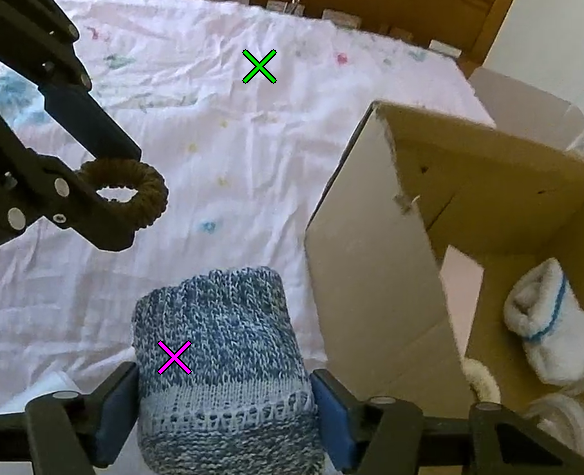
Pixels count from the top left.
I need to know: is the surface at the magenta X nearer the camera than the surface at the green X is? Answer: yes
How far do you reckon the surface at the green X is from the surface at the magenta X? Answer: My estimate is 0.317 m.
